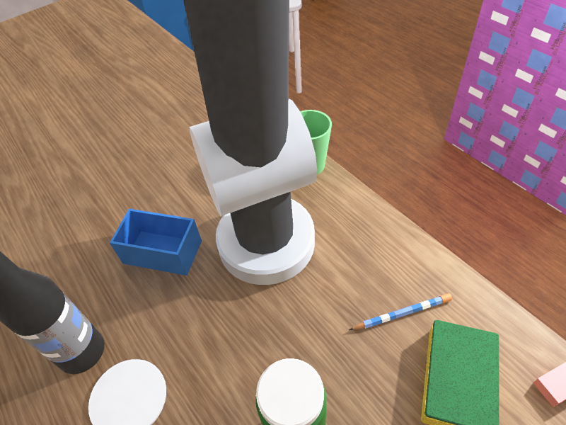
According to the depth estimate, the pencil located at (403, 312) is 22.5 inches from the camera.
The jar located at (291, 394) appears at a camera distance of 15.1 inches.
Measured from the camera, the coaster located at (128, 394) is 21.1 inches away.
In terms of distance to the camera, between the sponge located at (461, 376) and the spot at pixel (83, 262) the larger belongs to the spot at pixel (83, 262).
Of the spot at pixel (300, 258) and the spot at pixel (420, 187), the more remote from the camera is the spot at pixel (420, 187).
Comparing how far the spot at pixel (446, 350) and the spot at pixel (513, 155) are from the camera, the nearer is the spot at pixel (446, 350).
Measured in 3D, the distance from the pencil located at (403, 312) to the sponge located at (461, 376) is 4.0 inches.
